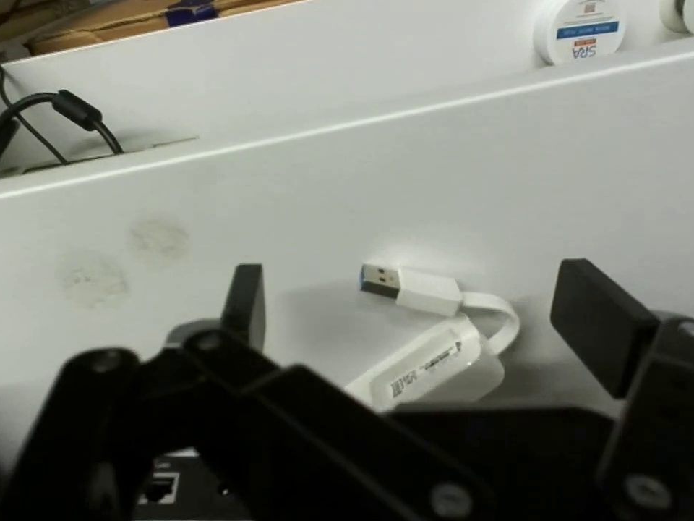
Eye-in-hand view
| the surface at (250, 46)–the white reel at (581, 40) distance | 27.1 centimetres |
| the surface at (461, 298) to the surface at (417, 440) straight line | 10.8 centimetres |
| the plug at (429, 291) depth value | 17.8 centimetres |
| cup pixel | Not found |
